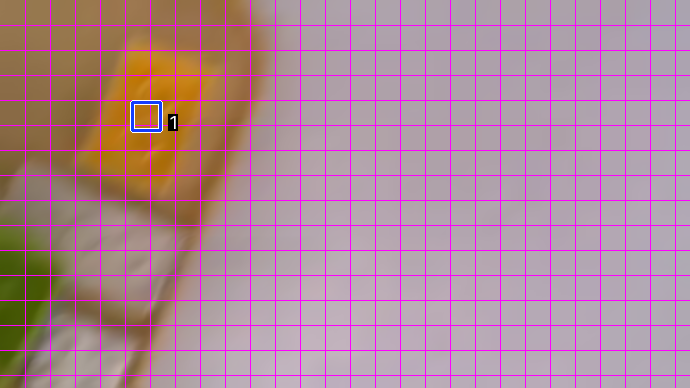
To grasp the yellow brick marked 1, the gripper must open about 3.2 centimeters.
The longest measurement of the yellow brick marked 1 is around 5.0 centimeters.
